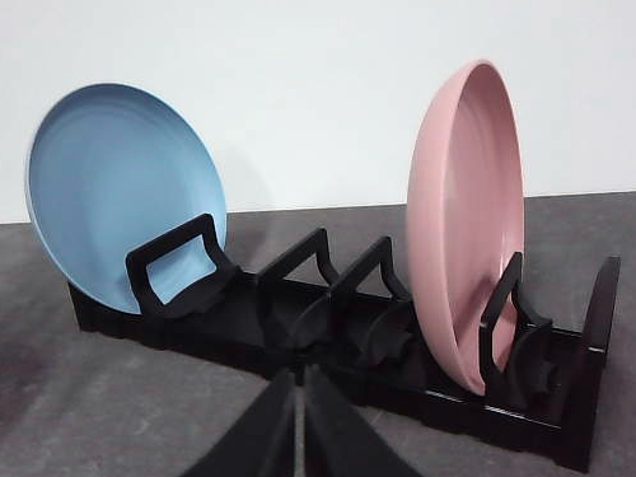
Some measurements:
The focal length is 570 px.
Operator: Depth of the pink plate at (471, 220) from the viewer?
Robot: That's 41 cm.
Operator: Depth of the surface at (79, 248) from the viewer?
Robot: That's 45 cm.
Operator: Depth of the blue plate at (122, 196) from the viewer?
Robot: That's 50 cm.
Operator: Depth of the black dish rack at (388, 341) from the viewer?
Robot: That's 42 cm.
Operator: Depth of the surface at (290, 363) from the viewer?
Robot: That's 40 cm.
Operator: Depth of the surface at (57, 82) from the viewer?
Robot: That's 72 cm.
